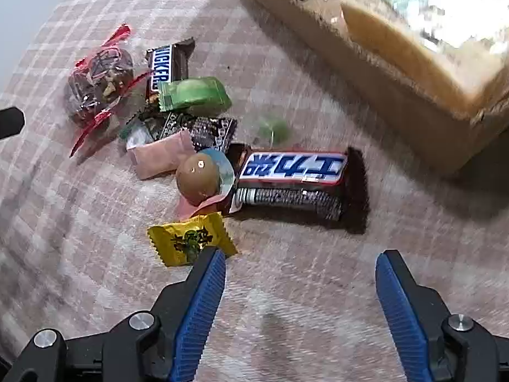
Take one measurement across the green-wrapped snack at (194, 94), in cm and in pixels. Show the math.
Real span ~ 2.4 cm
Edge pixels: (194, 78), (194, 115)
Span in the image = 115 - 78 = 37 px
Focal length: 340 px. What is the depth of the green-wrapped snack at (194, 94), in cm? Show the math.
Depth = focal length * real span / span in the image = 340 * 2.4 / 37 = 22.1 cm
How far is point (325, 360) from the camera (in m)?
0.15
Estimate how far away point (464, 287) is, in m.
0.15
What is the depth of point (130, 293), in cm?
18.0
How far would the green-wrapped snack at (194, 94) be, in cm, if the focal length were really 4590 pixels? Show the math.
Depth = focal length * real span / span in the image = 4590 * 2.4 / 37 = 297.7 cm
